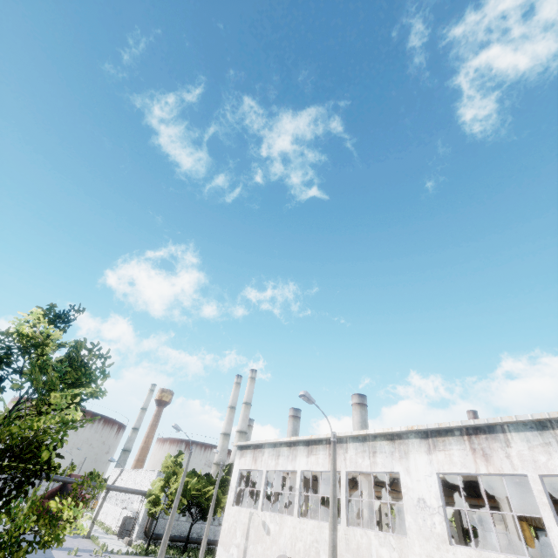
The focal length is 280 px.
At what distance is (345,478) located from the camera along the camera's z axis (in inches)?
680

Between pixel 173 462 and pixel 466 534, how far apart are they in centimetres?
3496

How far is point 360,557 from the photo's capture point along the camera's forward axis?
14.5 m

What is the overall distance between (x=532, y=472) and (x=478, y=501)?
57.2 ft

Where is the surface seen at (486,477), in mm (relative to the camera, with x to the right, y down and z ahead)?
(10772, 10275, 14453)

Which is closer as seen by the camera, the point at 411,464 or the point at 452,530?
the point at 411,464

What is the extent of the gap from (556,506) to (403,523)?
67.9 feet

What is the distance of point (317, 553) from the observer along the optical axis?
53.4ft

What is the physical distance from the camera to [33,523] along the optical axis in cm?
591

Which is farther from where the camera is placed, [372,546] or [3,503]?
[372,546]

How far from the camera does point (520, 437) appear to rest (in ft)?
39.7

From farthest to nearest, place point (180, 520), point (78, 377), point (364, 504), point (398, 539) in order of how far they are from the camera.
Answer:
point (180, 520) → point (364, 504) → point (398, 539) → point (78, 377)

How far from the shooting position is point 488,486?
25.6m

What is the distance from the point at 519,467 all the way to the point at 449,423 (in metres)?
2.86

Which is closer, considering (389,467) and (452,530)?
(389,467)

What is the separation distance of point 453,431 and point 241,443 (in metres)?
19.0

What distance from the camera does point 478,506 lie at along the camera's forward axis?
83.4ft

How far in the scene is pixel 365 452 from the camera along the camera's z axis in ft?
56.0

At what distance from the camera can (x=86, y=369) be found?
795cm

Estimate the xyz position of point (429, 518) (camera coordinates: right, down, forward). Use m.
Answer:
(7.08, 11.26, 13.12)

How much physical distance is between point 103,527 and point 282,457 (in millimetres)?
41331

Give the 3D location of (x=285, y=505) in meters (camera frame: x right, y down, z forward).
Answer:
(0.54, 18.82, 23.20)

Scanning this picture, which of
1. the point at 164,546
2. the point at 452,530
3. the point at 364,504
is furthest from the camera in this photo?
the point at 452,530
